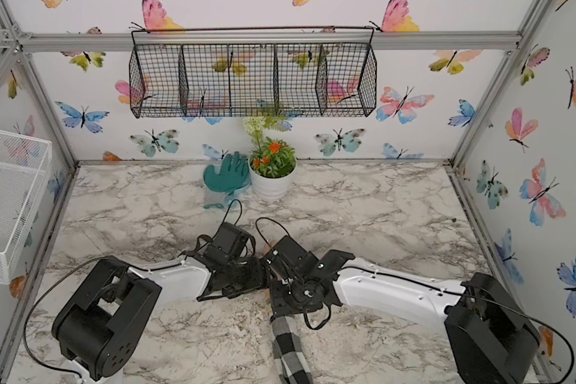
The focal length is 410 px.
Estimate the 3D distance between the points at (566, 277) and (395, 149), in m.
0.56
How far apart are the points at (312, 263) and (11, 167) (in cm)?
63.6
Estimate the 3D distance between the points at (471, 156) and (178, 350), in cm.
100.1
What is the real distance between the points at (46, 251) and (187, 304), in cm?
44.9
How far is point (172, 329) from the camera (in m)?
0.91
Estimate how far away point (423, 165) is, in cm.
123.7
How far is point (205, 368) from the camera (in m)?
0.86
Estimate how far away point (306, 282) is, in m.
0.66
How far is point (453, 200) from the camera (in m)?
1.15
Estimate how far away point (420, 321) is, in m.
0.53
